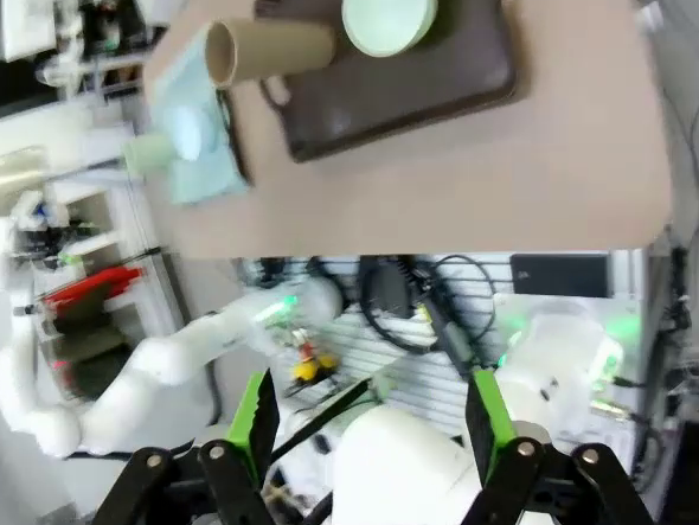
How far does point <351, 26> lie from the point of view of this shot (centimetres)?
44.2 cm from the camera.
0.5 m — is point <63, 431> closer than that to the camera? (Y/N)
N
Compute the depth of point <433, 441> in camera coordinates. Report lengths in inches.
Estimated at 15.3 in.
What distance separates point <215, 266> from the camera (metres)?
3.208 m from the camera.
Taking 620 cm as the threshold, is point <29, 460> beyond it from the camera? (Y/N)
N
